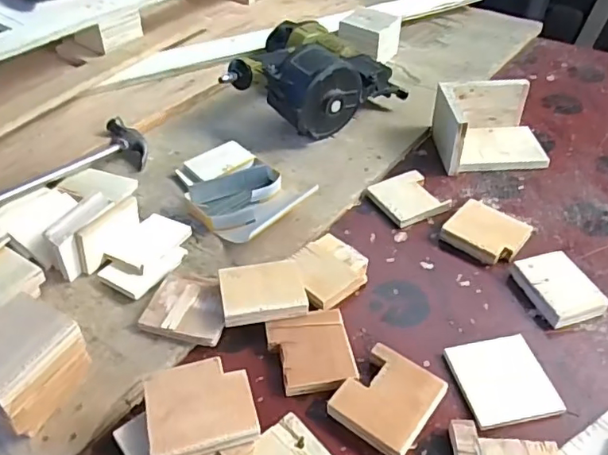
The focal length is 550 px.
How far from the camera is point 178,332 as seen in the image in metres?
0.59

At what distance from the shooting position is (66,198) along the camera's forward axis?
71.5 cm

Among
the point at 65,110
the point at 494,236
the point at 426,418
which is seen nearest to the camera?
the point at 426,418

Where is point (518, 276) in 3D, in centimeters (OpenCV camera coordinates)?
(25.5, 5.9, 65.5)

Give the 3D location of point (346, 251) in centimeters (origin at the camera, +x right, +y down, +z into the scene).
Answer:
(5.2, 2.9, 67.6)

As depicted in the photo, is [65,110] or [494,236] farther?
[65,110]

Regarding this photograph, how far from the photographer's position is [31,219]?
672 mm

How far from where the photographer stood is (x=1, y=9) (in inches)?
36.26

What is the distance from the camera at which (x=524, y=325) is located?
2.019 ft

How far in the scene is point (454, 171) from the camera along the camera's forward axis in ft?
2.62

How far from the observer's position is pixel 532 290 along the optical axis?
0.63 m

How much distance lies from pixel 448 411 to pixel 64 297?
1.436 ft

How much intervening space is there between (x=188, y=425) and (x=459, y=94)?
62.1 cm

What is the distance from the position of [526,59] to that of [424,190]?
0.48 metres

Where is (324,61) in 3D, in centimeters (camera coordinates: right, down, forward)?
(3.0, -24.0, 79.4)

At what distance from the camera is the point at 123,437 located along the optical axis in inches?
18.64

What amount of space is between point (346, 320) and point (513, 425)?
0.20 m

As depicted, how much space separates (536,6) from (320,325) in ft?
5.51

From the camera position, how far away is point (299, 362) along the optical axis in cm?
56.2

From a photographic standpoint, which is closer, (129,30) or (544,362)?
(544,362)

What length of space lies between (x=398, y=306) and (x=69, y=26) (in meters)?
0.71

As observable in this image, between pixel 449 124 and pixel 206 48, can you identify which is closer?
pixel 449 124

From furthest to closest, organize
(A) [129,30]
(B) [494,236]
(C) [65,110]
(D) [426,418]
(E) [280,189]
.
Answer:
(A) [129,30] → (C) [65,110] → (E) [280,189] → (B) [494,236] → (D) [426,418]
